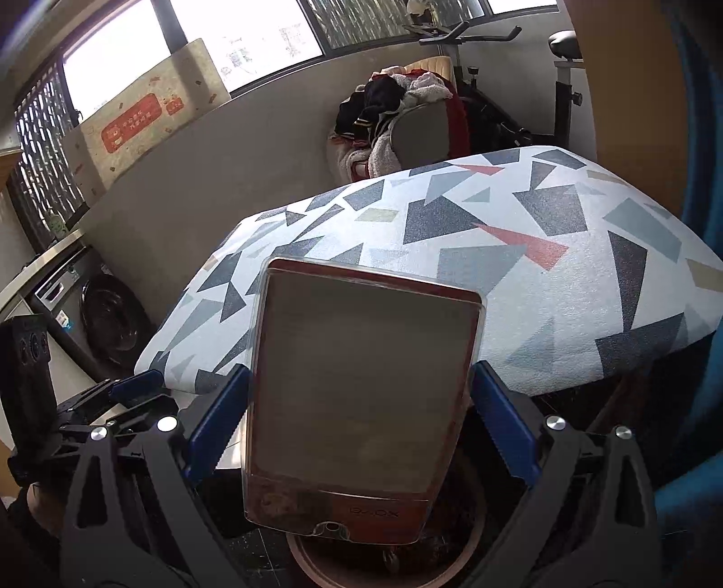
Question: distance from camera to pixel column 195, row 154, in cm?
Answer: Roughly 104.4 cm.

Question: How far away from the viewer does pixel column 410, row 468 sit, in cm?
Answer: About 10.3 cm from the camera.

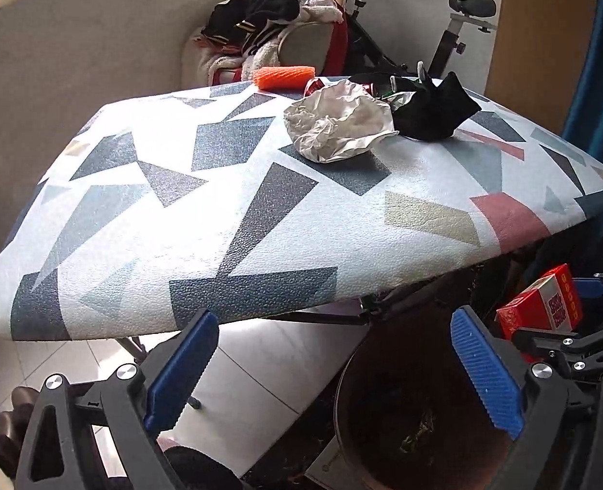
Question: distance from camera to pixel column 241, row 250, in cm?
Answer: Roughly 21.8 cm.

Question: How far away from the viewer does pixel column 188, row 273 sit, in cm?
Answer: About 20.3 cm from the camera.

